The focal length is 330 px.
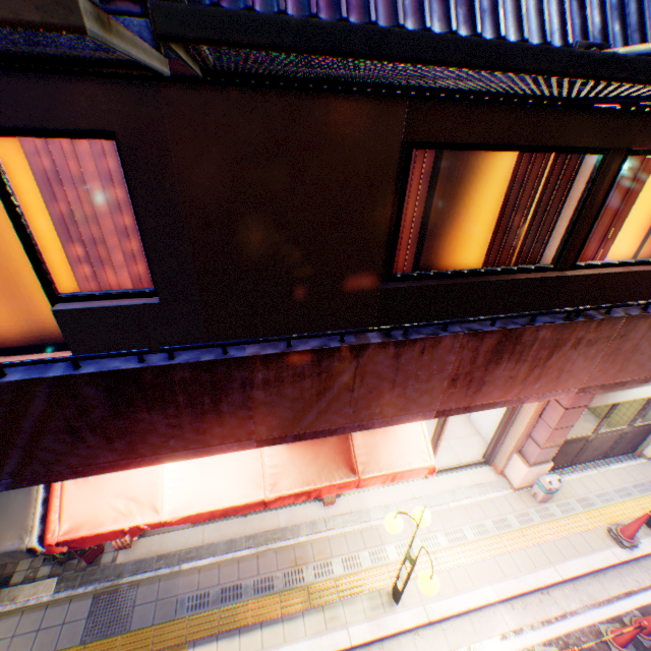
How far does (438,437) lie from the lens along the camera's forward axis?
6891 mm

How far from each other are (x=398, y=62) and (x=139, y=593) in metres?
7.92

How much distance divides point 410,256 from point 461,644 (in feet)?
21.0

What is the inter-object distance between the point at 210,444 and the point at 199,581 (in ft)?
14.8

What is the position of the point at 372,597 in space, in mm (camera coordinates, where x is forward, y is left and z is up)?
(5723, -832, -4784)

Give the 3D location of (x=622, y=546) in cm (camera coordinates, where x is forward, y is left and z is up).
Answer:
(658, -599, -447)

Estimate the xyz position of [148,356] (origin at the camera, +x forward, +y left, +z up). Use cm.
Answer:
(259, 141, -25)

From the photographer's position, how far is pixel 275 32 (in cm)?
78

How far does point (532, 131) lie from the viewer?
3.54m

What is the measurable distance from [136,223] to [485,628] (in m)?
8.17

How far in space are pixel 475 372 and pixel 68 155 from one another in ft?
14.8

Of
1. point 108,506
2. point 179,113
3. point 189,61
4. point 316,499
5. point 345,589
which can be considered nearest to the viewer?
point 189,61

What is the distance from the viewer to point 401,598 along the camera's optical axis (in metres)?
5.73

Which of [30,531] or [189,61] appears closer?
[189,61]

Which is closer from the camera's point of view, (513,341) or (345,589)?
(513,341)

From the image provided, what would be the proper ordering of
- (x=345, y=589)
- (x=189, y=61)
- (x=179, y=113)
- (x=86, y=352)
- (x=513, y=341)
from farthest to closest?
(x=345, y=589)
(x=86, y=352)
(x=513, y=341)
(x=179, y=113)
(x=189, y=61)

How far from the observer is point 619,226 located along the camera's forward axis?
5.03 meters

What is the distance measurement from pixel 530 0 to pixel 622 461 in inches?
408

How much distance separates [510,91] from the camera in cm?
205

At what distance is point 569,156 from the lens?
4.15m

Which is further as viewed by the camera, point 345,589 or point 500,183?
point 345,589

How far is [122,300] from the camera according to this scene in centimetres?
363

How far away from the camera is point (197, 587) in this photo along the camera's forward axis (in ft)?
18.8
